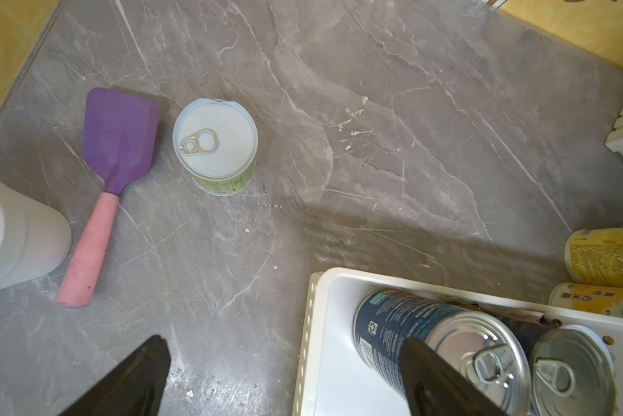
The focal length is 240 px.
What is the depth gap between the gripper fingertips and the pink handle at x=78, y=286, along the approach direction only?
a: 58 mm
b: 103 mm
b
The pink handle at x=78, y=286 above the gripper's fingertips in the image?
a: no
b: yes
b
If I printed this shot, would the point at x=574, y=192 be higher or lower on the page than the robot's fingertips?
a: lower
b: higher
b
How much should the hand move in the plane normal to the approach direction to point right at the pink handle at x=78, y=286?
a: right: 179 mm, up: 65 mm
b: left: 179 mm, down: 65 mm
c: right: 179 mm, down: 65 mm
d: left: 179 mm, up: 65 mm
b
